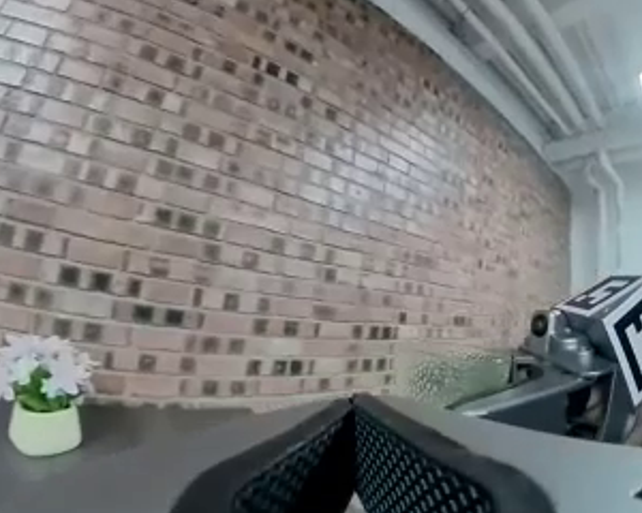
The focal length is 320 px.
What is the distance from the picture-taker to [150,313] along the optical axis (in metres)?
0.769

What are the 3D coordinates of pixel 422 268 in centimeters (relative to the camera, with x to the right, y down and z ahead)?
(42.7, 5.3, 131.9)

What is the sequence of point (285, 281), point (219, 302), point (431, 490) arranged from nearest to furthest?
point (431, 490), point (219, 302), point (285, 281)

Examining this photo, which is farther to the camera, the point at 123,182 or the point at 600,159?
the point at 600,159

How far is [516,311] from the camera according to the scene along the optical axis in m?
1.848

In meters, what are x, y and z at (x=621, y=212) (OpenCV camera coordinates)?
(2.571, -0.336, 2.087)

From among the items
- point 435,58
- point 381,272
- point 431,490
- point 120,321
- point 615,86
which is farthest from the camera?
point 615,86

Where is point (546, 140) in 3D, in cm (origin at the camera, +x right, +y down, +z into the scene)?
(191.6, -98.1, 225.7)

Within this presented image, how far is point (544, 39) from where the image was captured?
129.2 cm

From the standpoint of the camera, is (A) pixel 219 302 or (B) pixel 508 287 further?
(B) pixel 508 287

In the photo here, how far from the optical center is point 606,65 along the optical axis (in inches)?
63.72

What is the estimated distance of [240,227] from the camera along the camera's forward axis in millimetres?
898

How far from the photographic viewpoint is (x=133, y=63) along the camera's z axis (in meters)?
0.721

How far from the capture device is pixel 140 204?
0.754 meters

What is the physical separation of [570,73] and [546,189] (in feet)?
3.433

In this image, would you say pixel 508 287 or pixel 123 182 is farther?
pixel 508 287

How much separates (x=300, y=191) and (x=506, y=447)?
0.979 m

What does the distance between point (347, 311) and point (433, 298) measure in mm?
476

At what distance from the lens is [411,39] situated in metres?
1.333

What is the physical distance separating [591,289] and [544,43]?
6.470 ft

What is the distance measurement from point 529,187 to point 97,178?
246.1 centimetres

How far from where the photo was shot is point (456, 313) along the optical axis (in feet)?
4.785

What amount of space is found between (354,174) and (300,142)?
9.09 inches
